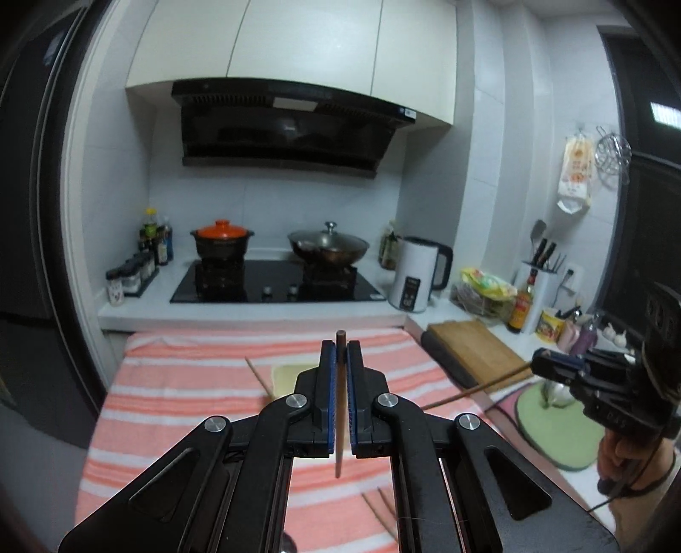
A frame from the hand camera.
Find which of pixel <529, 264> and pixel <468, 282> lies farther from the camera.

pixel <468, 282>

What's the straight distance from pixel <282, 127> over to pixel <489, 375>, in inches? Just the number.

42.4

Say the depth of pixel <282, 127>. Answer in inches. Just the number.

34.9

